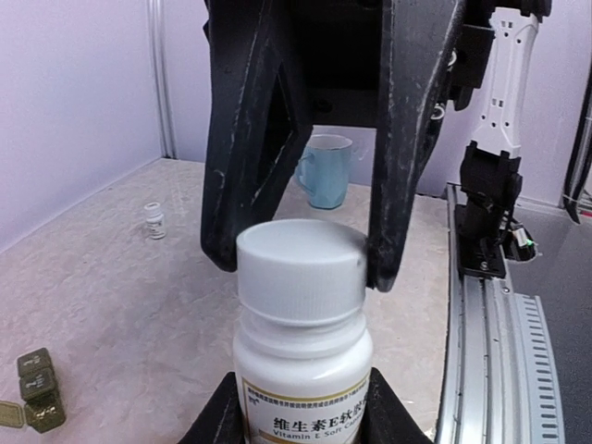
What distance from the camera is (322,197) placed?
535 mm

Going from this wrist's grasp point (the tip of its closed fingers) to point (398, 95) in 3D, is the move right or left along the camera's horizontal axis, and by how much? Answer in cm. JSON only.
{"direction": "right", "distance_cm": 1.9}

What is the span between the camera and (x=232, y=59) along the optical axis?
6.9cm

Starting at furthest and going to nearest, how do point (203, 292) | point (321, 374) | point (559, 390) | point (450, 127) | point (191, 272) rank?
point (450, 127), point (191, 272), point (203, 292), point (559, 390), point (321, 374)

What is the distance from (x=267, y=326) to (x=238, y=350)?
0.038 ft

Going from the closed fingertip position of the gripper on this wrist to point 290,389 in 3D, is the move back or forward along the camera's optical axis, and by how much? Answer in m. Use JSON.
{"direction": "back", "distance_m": 0.035}

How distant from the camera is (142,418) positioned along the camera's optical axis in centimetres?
22.7

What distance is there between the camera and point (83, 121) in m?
0.59

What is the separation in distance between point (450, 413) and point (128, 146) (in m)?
0.84

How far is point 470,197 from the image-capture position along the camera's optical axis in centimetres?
42.1

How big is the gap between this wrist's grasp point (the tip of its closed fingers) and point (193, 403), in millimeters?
207

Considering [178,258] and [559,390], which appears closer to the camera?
[559,390]

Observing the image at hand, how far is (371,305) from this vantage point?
0.35 metres

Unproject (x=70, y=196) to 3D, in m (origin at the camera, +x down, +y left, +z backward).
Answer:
(-0.057, 0.498, -0.601)

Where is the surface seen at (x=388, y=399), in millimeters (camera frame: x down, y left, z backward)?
(46, -24, -74)

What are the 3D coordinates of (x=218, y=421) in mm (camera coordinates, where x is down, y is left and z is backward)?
(46, 18, -65)

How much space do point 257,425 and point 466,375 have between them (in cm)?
27.6

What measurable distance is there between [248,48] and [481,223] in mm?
445

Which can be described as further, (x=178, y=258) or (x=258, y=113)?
(x=178, y=258)

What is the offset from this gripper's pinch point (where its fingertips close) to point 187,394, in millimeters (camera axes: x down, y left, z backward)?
(103, 99, -160)

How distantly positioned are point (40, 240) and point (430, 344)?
0.63 m

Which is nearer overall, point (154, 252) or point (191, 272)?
point (191, 272)

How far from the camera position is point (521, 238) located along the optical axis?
44.7 centimetres

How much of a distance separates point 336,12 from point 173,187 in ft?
2.03

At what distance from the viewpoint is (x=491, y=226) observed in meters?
0.41

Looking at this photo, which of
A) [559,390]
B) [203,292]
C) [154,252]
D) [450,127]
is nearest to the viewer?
[559,390]

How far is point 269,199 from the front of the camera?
0.300 feet
